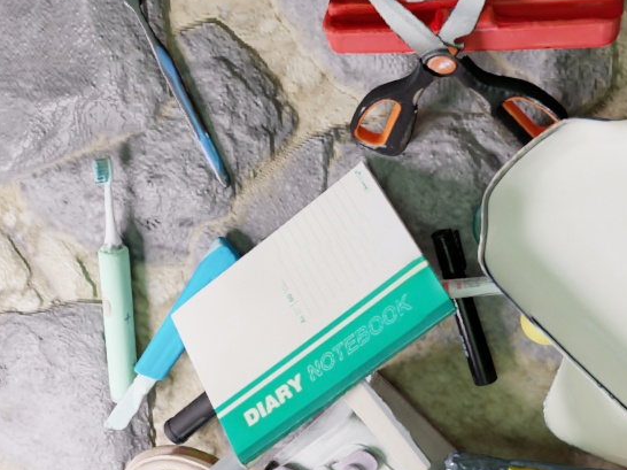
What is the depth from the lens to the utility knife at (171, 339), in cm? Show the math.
Opposite edges: (231, 243), (114, 430)
Real size across the line of sight: about 19.0 cm
Size in pixels = sqrt((231 - 114)^2 + (430 - 243)^2) = 221 px
Focal length: about 1050 px
Distance from the camera = focal length * real size / size in pixels = 1050 * 19.0 / 221 = 90.3 cm
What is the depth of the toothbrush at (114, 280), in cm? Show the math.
Opposite edges: (106, 157), (125, 394)
Real size across the line of sight: about 20.4 cm
Size in pixels = sqrt((125 - 106)^2 + (394 - 157)^2) = 238 px
Distance from the camera = focal length * real size / size in pixels = 1050 * 20.4 / 238 = 90.0 cm
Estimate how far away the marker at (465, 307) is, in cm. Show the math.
Opposite edges: (443, 228), (485, 385)
Real size across the line of sight: about 13.0 cm
Size in pixels = sqrt((485 - 443)^2 + (385 - 228)^2) = 163 px
Distance from the camera = focal length * real size / size in pixels = 1050 * 13.0 / 163 = 83.7 cm
